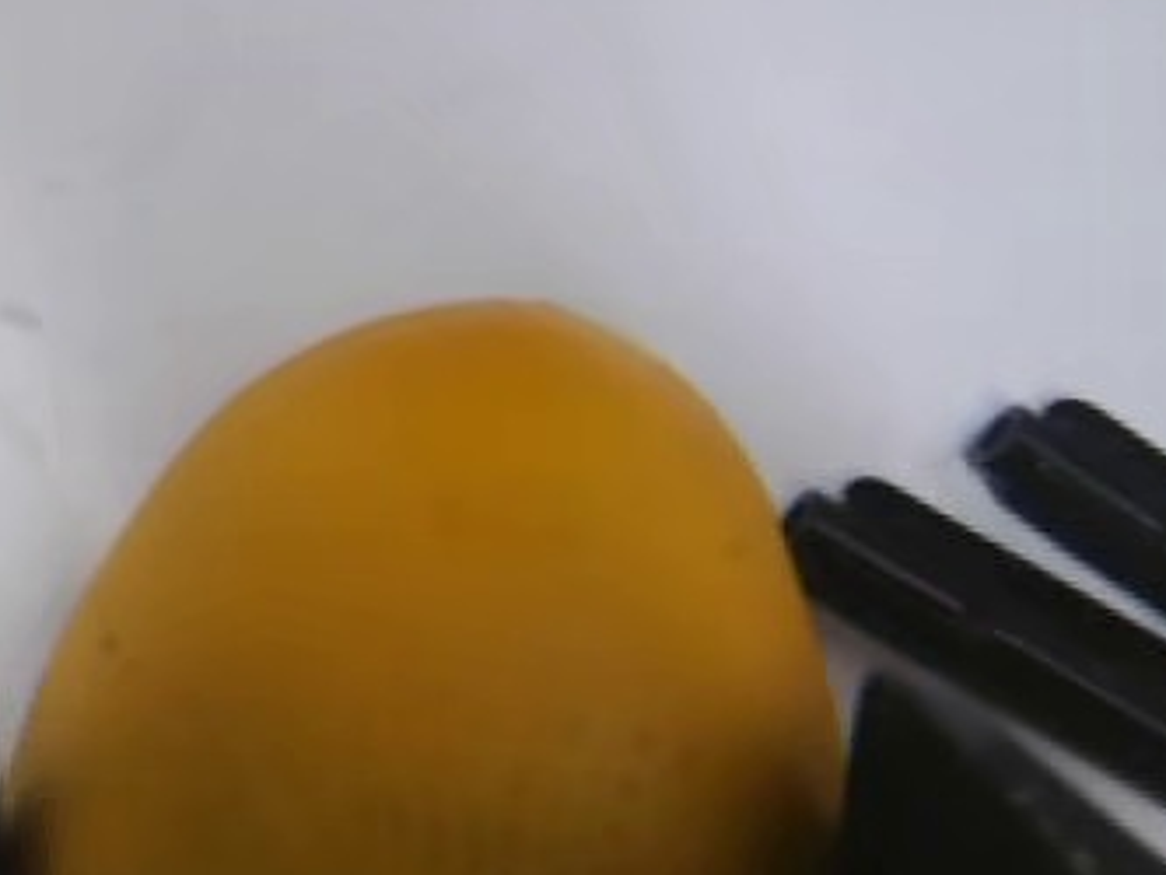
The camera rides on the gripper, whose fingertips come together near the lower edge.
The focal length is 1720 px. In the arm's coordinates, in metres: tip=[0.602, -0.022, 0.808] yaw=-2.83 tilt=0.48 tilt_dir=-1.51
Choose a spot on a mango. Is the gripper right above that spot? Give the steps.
Mango: at (432, 792)
Spot straight below the gripper: (417, 850)
Error right in the image ≈ -0.002 m
Error up in the image ≈ 0.007 m
Image right, in the arm's axes = (cos(yaw), sin(yaw)) = (cos(-2.83), sin(-2.83)) = (-0.952, -0.307)
Image up, in the arm's axes = (-sin(yaw), cos(yaw)) = (0.307, -0.952)
Move = error right × image right + error up × image up = -0.002 × (-0.952, -0.307) + 0.007 × (0.307, -0.952) = (0.004, -0.006) m
Goal = tip + move = (0.602, -0.022) + (0.004, -0.006) = (0.606, -0.028) m
Distance to move = √(0.004² + (-0.006)²) = 0.007 m
Lined up (within 0.02 m)? 0.007 < 0.02, so yes
